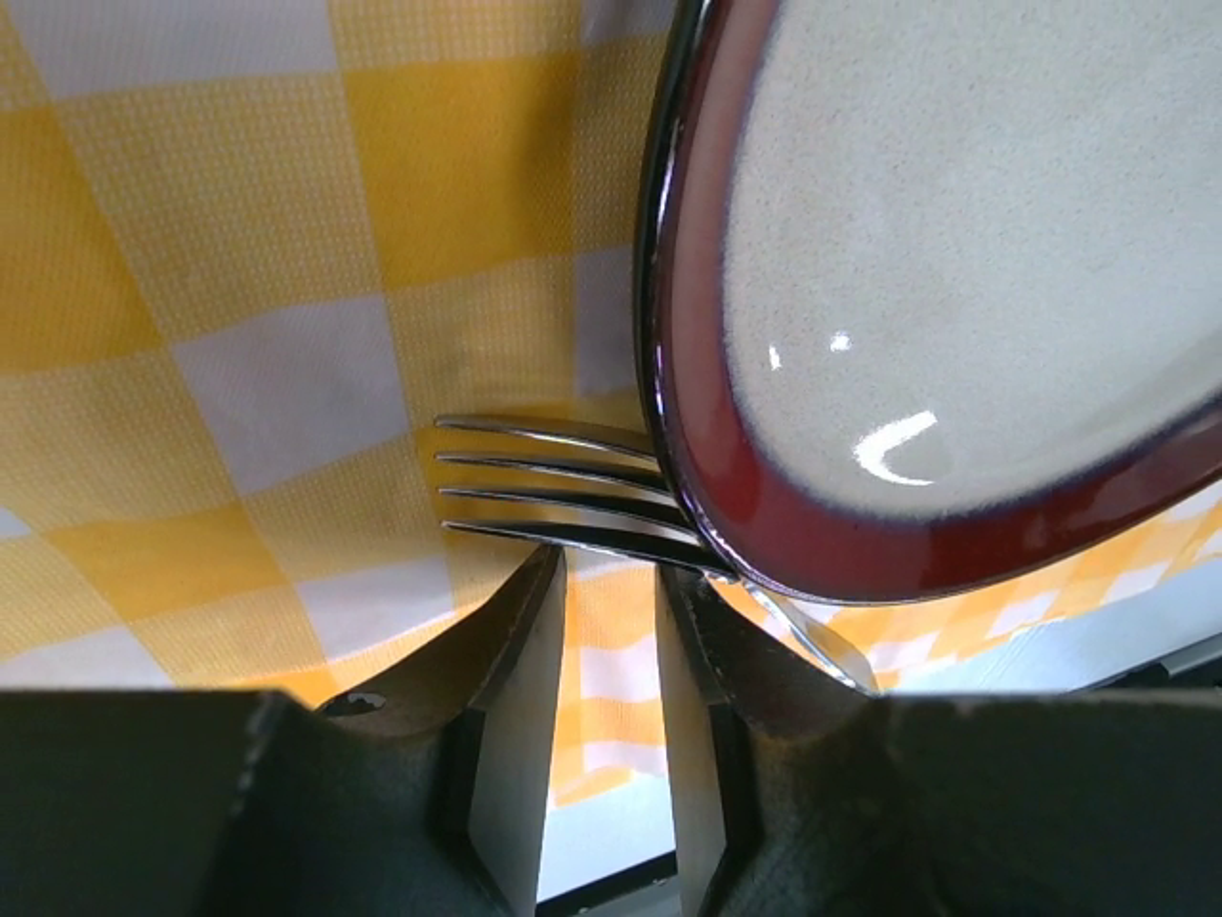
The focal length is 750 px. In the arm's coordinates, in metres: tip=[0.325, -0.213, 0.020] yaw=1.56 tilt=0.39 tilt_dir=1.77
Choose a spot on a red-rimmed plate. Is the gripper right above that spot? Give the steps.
Red-rimmed plate: at (1079, 180)
Going straight down, the gripper lands at: (606, 556)
Gap right in the picture ~ 0.072 m
Gap up in the picture ~ 0.070 m
Picture right, in the arm's axes = (cos(yaw), sin(yaw)) = (cos(1.56), sin(1.56)) = (0.011, 1.000)
Picture up, in the arm's axes = (-sin(yaw), cos(yaw)) = (-1.000, 0.011)
Move = gap right * picture right + gap up * picture up = 0.072 * (0.011, 1.000) + 0.070 * (-1.000, 0.011) = (-0.069, 0.073) m
Goal = tip + move = (0.325, -0.213) + (-0.069, 0.073) = (0.256, -0.140) m
Length of the move = sqrt((-0.069)**2 + 0.073**2) = 0.100 m
Lined up (within 0.02 m)? 0.100 >= 0.02, so no
